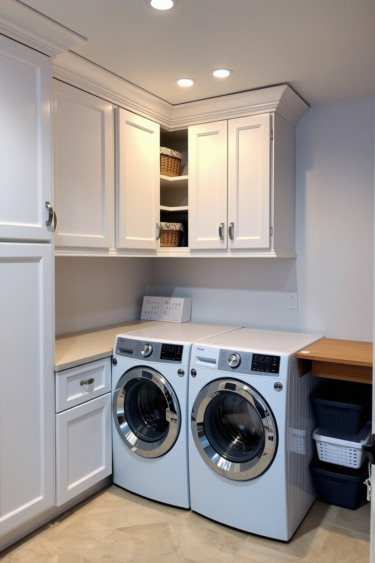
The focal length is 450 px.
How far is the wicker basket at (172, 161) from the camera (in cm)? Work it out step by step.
Opposite edges: (170, 149), (170, 176)
Real span ≈ 19.0 cm
Apparent span = 176 - 149 = 27 px
Distance = focal length * real span / apparent span = 450 * 19.0 / 27 = 316.7 cm
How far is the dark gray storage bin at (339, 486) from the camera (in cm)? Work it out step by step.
Opposite edges: (310, 471), (368, 471)
Real span ≈ 31.6 cm
Apparent span = 368 - 310 = 58 px
Distance = focal length * real span / apparent span = 450 * 31.6 / 58 = 245.2 cm
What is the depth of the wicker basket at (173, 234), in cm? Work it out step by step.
Opposite edges: (171, 222), (171, 247)
Real span ≈ 16.8 cm
Apparent span = 247 - 222 = 25 px
Distance = focal length * real span / apparent span = 450 * 16.8 / 25 = 302.4 cm
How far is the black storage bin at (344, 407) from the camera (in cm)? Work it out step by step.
Opposite edges: (312, 406), (371, 406)
Real span ≈ 32.3 cm
Apparent span = 371 - 312 = 59 px
Distance = focal length * real span / apparent span = 450 * 32.3 / 59 = 246.4 cm
